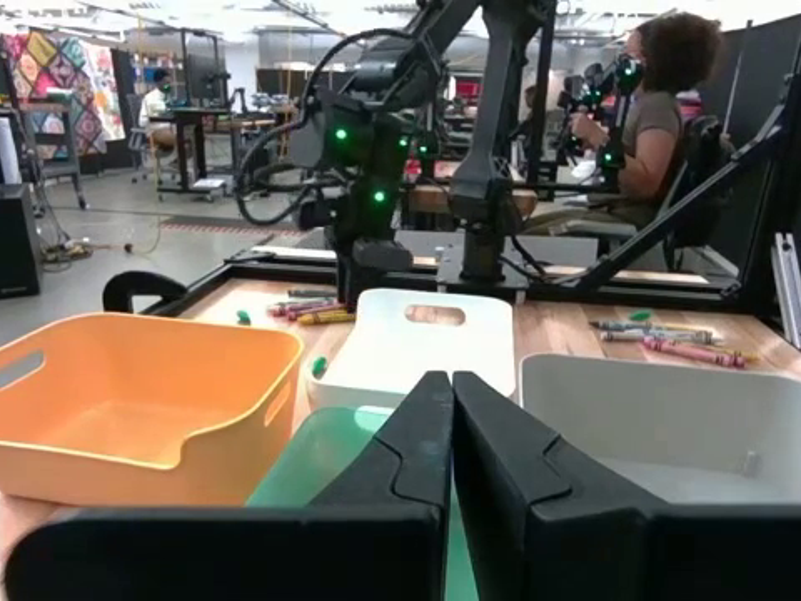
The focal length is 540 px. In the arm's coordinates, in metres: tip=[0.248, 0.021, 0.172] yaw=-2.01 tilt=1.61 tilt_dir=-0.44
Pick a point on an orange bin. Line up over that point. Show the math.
Orange bin: at (119, 401)
Spot straight below the gripper: below the picture
Gap right in the picture: about -0.244 m
Gap up in the picture: about 0.306 m
Picture right, in the arm's axes = (cos(yaw), sin(yaw)) = (cos(-2.01), sin(-2.01)) = (-0.425, -0.905)
Picture up, in the arm's axes = (-sin(yaw), cos(yaw)) = (0.905, -0.425)
Move = gap right * picture right + gap up * picture up = -0.244 * (-0.425, -0.905) + 0.306 * (0.905, -0.425) = (0.381, 0.091) m
Target = tip + move = (0.248, 0.021) + (0.381, 0.091) = (0.629, 0.112) m
Length of the move = sqrt(0.381^2 + 0.091^2) = 0.392 m
Lined up before moving (within 0.02 m)? 0.392 >= 0.02, so no
